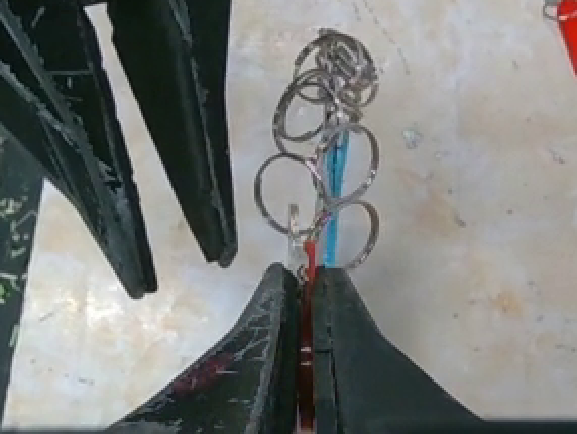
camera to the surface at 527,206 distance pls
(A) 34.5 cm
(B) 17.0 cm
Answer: A
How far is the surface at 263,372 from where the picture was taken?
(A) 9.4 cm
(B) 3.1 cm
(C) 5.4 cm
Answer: A
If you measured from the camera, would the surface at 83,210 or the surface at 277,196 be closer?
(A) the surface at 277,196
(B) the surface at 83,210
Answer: B
